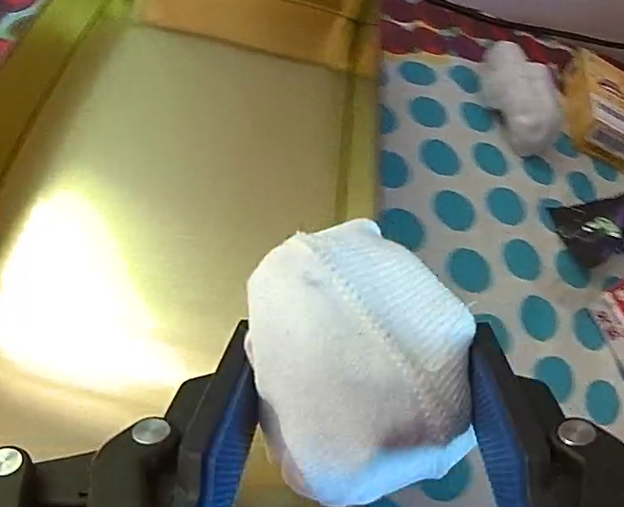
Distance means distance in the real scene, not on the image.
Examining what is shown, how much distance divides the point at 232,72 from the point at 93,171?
0.092 meters

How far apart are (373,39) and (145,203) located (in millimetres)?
126

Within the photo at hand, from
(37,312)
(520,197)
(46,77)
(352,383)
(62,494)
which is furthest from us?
(520,197)

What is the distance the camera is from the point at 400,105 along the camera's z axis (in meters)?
0.279

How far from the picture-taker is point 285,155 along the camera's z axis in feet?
0.780

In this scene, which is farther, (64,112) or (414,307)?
(64,112)

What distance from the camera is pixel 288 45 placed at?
10.70 inches

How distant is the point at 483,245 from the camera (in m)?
0.245

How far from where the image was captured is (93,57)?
23.6cm

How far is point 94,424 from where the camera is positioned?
0.164m

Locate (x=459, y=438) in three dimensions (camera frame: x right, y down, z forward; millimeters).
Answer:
(29, 38, 97)

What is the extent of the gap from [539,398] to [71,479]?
0.082m

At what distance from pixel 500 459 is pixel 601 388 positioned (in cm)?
18.1

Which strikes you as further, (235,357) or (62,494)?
(235,357)

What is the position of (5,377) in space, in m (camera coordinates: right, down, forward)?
(-0.113, 0.048, 0.161)

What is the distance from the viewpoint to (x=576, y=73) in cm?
31.8

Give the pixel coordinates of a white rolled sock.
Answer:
(364, 353)

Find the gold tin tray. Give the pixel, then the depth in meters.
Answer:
(137, 205), 0.207 meters

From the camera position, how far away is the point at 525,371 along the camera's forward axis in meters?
0.216
